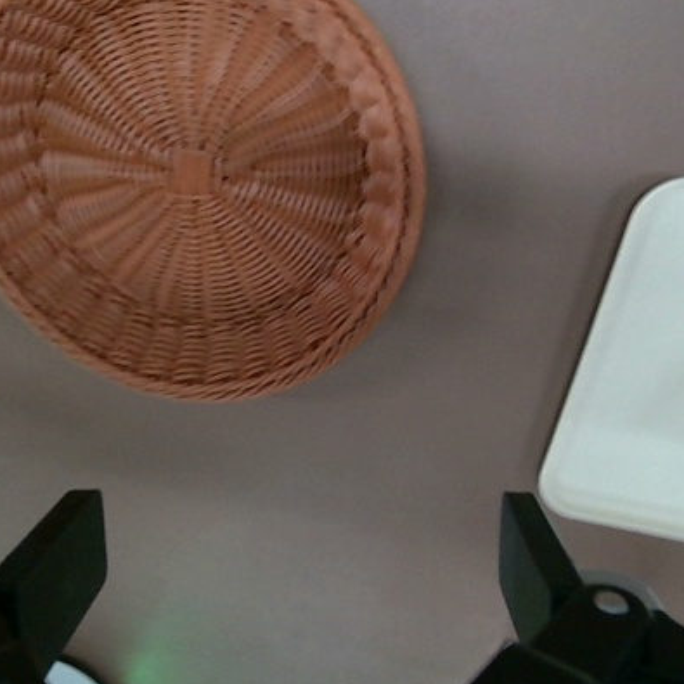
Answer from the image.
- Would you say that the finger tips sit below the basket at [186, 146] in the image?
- yes
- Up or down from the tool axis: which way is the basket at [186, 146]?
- up
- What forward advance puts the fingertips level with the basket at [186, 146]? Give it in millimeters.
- around 285 mm
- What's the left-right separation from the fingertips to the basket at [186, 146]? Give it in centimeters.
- left: 10 cm
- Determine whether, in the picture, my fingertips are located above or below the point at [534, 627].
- above
